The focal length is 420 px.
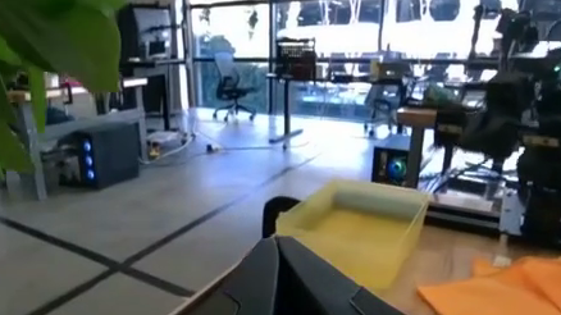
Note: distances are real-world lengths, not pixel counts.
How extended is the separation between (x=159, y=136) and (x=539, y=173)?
4.207m

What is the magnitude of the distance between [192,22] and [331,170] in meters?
3.060

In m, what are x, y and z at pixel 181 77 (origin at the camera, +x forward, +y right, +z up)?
(5.541, -1.349, 1.074)

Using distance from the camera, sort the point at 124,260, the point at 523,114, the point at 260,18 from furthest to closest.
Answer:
1. the point at 260,18
2. the point at 124,260
3. the point at 523,114

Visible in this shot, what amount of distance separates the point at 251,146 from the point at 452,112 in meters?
4.136

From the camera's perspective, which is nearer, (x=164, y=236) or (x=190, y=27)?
(x=164, y=236)

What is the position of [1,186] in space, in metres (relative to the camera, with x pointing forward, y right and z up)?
(3.437, -2.494, -0.250)

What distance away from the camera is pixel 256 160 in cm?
425.1

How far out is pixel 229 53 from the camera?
5522 mm

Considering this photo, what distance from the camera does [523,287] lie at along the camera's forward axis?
0.579m

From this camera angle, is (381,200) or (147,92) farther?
(147,92)

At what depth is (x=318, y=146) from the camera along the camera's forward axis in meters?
4.742

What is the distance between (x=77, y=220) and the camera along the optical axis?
2788 millimetres

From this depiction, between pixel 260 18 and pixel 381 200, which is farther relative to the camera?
pixel 260 18

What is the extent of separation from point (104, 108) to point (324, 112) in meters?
2.601

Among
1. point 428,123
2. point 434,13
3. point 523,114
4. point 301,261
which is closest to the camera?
point 301,261

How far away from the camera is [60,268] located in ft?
7.125

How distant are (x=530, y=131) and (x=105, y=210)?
2897 mm

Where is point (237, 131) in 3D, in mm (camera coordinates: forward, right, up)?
(5361, -570, 335)

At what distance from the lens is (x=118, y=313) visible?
1802 millimetres

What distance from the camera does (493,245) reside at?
727mm

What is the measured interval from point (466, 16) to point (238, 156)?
2746 millimetres

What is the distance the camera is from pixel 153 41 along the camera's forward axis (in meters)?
4.451
